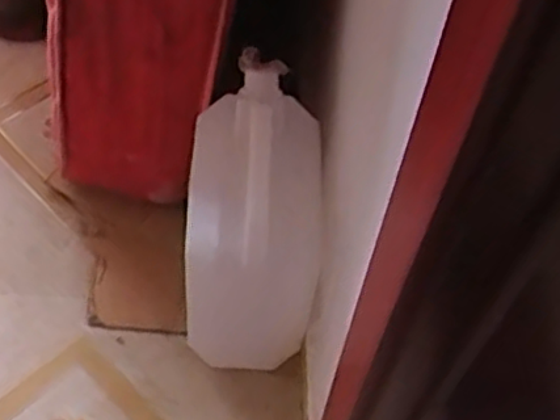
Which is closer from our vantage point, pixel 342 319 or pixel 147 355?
pixel 342 319

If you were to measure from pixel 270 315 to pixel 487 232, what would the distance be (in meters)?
0.49

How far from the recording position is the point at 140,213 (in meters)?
1.17

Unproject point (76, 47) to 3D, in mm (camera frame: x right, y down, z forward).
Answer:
(-238, -190, 916)

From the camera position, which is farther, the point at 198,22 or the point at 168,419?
the point at 168,419

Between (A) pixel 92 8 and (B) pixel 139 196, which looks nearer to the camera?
(A) pixel 92 8

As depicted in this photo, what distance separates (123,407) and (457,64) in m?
0.61

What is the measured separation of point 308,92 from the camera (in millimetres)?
1181

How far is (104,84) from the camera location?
0.95m

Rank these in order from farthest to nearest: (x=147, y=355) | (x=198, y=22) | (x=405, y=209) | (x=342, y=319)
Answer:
(x=147, y=355), (x=342, y=319), (x=198, y=22), (x=405, y=209)

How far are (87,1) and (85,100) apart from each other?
5.77 inches

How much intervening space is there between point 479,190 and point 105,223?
0.73 meters

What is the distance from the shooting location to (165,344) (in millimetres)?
1083

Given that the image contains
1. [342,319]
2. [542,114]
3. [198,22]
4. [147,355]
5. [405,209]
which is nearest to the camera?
[542,114]

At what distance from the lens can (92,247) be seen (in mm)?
1176

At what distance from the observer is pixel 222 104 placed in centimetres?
94.4

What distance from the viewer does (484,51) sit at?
2.322 ft

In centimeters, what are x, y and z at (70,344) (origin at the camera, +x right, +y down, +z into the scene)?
(-28.4, 18.2, 106.5)

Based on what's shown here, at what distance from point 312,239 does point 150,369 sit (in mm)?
295

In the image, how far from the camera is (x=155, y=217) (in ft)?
3.78

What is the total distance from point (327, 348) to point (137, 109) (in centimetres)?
38.1

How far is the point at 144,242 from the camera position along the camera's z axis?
1167mm

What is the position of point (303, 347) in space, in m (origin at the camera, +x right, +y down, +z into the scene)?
(0.030, 0.177, 1.010)
